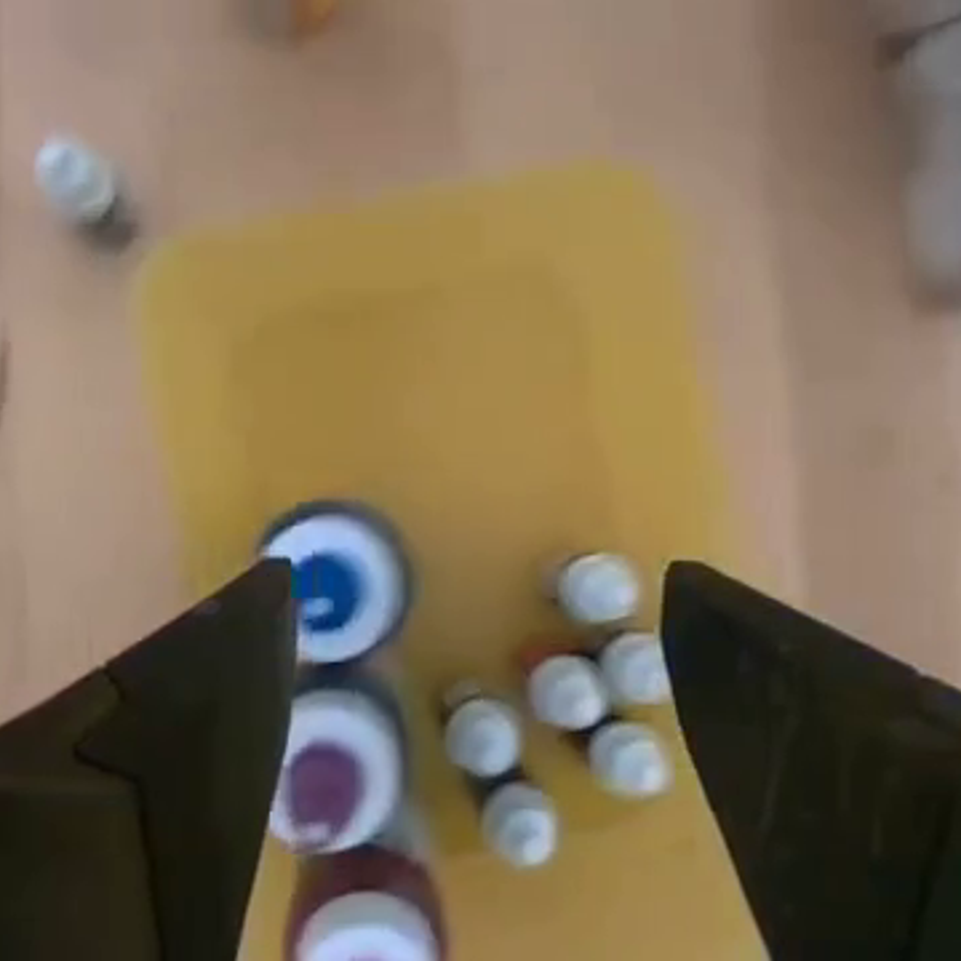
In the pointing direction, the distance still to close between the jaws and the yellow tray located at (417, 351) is 6.4 inches.
